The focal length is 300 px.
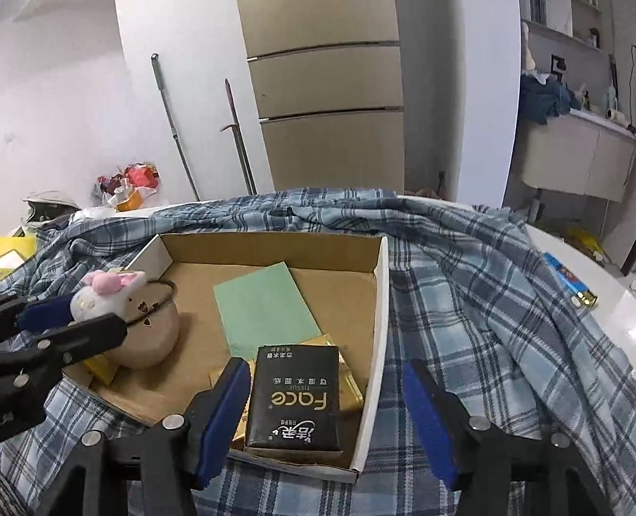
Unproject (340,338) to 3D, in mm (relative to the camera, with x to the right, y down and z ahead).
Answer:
(17, 59, 215)

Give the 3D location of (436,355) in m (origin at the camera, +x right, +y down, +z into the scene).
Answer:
(0.084, 0.068, 0.192)

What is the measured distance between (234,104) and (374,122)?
625 millimetres

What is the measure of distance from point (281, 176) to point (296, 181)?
6.0 centimetres

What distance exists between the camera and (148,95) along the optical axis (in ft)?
4.53

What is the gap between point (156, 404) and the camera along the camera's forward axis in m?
0.18

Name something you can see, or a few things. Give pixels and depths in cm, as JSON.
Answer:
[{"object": "black tissue pack", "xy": [295, 404], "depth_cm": 13.6}, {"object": "flat green cloth", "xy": [268, 309], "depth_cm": 23.5}, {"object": "round beige plush", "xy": [151, 331], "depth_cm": 20.4}, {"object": "blue plaid cloth", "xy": [495, 312], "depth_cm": 19.0}, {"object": "gold-coloured packet", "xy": [351, 390], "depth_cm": 16.3}]

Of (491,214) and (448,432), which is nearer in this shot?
(448,432)

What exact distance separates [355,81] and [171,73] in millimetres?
1118

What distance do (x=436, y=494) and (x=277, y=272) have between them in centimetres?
21.3

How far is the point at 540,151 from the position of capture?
3.126ft

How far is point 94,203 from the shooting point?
91.75 inches

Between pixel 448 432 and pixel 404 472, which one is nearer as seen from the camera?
pixel 448 432

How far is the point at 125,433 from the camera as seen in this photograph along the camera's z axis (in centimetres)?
15.8

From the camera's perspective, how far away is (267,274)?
0.26 m

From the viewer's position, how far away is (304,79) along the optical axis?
2.971 feet

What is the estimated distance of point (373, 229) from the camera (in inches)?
12.44

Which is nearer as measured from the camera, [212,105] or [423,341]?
[423,341]
